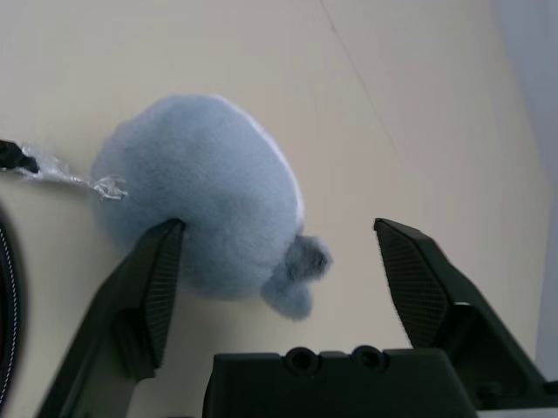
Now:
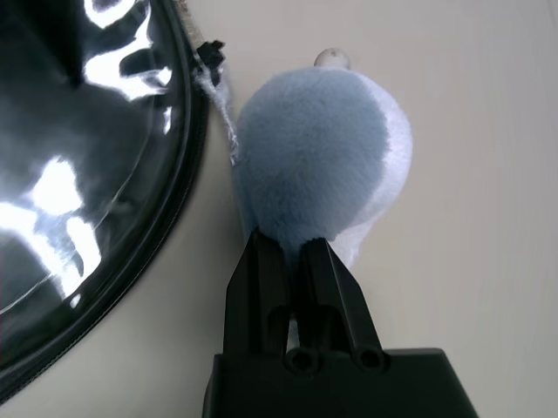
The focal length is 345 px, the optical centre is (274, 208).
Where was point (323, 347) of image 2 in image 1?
on the gripper
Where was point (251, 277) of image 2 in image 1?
on the gripper
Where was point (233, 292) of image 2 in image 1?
on the gripper
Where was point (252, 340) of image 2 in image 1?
on the gripper
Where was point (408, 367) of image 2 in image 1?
on the gripper
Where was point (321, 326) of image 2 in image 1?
on the gripper
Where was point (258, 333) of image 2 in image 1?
on the gripper
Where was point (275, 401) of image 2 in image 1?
on the gripper
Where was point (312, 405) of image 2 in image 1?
on the gripper
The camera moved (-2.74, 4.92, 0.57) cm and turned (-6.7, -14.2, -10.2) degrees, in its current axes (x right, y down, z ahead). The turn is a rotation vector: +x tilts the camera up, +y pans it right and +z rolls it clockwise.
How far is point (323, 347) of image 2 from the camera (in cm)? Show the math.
Match in image 1: it moves with the camera, so can't triangulate
Depth by eye ≈ 9.2 cm
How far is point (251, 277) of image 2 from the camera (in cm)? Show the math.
Match in image 1: it moves with the camera, so can't triangulate
Depth by eye ≈ 10.0 cm
